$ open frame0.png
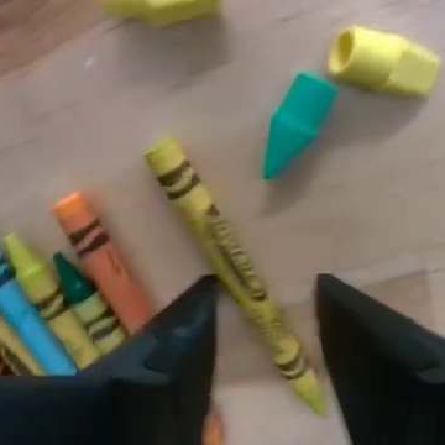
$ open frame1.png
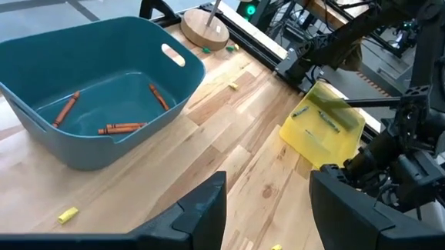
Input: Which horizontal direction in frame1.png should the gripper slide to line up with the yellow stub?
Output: left
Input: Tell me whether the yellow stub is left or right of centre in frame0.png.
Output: right
